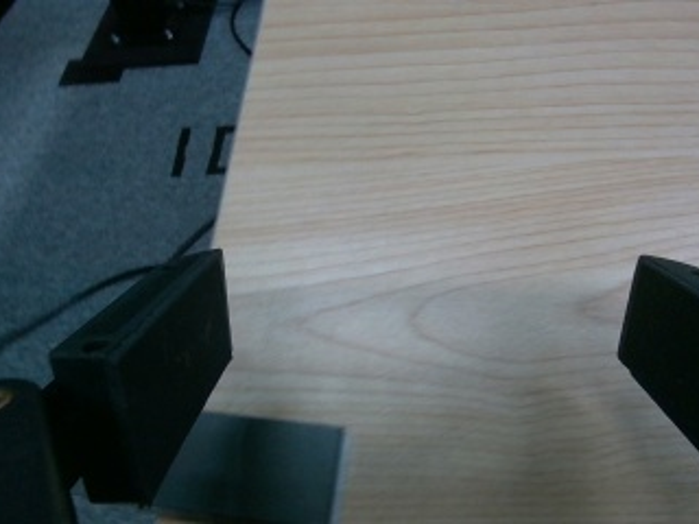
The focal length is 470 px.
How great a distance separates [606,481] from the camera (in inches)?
3.75

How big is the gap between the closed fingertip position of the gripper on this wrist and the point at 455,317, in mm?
14

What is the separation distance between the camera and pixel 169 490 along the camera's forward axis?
10.2 cm

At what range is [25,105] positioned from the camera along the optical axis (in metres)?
1.105

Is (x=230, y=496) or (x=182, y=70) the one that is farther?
(x=182, y=70)

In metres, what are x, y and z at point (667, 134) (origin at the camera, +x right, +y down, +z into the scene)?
(0.101, -0.040, 0.142)

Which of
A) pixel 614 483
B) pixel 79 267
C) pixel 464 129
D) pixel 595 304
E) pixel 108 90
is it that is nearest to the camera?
pixel 614 483

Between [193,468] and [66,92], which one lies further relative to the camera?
[66,92]

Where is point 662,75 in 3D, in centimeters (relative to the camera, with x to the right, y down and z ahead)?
(10.9, -6.5, 15.6)

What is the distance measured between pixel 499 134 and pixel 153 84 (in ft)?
3.693

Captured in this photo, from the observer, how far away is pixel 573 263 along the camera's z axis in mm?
123

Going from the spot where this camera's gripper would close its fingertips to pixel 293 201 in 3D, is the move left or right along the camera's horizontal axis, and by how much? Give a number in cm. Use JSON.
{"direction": "left", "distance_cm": 3.5}

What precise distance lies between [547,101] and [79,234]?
92.2cm

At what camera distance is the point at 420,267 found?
127mm

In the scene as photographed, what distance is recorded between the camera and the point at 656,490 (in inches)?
3.68

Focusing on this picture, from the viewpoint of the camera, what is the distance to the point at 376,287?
4.94 inches

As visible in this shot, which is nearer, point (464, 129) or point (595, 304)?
point (595, 304)

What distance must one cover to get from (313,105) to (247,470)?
11.8cm

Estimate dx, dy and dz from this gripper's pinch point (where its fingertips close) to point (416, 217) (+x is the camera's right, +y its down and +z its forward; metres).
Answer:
(0.001, -0.019, 0.025)

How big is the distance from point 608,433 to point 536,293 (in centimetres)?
3.6

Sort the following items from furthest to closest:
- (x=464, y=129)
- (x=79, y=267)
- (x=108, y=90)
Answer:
1. (x=108, y=90)
2. (x=79, y=267)
3. (x=464, y=129)

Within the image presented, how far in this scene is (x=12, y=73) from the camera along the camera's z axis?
1.178m

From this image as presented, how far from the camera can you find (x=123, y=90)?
1.099 m

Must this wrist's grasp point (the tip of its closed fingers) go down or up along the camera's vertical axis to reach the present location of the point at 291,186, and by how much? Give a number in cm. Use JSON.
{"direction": "up", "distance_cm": 3.0}

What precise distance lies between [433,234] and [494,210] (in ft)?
0.065

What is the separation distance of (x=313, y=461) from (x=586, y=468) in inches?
2.29

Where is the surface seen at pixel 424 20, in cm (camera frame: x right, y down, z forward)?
(3.0, -9.6, 18.6)
